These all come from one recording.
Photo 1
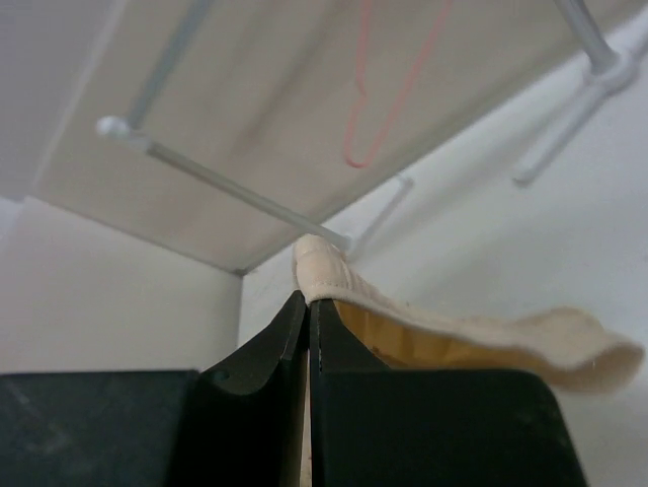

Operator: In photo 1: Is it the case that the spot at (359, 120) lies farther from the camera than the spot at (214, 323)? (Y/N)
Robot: N
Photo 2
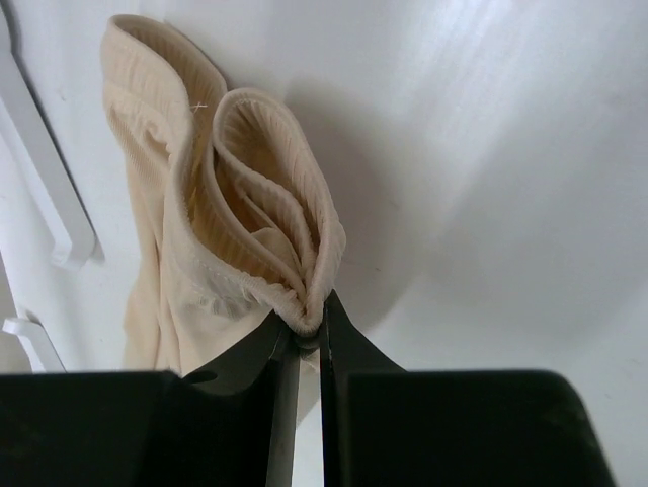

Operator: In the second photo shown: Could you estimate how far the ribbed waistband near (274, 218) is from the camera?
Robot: 6.3 inches
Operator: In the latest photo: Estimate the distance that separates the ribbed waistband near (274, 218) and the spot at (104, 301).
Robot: 11.6 inches
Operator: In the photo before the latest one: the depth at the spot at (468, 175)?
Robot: 26.9 inches
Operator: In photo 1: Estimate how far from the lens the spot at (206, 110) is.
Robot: 27.7 inches
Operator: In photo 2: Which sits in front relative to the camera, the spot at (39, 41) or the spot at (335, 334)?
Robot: The spot at (335, 334)
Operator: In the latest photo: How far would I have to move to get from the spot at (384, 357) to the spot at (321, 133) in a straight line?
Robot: 5.4 inches
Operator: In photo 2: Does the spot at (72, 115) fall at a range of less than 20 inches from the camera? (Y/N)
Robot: Y
